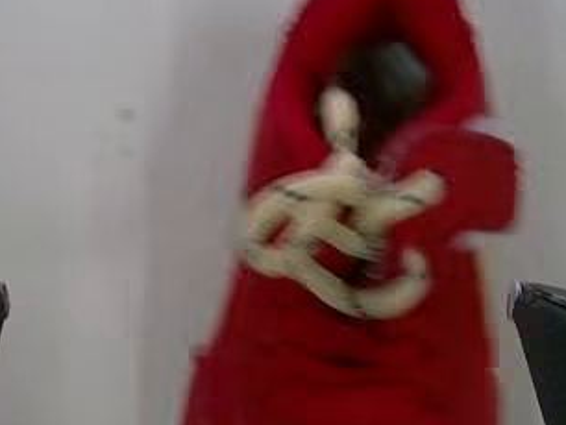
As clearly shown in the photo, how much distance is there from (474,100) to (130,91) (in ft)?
0.317

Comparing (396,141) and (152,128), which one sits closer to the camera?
(396,141)

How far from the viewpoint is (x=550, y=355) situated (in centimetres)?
9.9

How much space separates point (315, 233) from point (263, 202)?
0.011 meters

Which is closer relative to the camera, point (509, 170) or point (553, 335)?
point (553, 335)

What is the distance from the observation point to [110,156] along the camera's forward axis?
0.661 feet

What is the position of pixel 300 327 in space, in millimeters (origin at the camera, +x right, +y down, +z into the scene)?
(4, 24, 152)

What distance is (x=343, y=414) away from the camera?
0.151 meters

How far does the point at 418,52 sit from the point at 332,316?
2.47 inches

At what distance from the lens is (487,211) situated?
145mm

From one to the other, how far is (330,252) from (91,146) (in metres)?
0.092

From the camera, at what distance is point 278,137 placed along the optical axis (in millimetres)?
160

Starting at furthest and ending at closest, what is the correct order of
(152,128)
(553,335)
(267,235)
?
(152,128) > (267,235) > (553,335)

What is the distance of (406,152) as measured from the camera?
14.4 cm

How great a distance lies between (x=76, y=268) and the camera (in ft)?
0.633

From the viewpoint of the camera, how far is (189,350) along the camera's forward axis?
0.609 ft

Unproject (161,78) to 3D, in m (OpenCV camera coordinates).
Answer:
(-0.034, -0.038, 0.207)

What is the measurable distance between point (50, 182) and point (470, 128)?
11.3 cm

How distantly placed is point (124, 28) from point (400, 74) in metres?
0.084

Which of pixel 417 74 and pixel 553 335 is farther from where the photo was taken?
pixel 417 74

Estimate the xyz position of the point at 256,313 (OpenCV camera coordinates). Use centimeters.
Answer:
(-0.6, 2.1, 15.8)

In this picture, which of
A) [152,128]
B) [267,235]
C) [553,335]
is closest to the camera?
[553,335]

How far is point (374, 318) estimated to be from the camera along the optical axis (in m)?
0.147
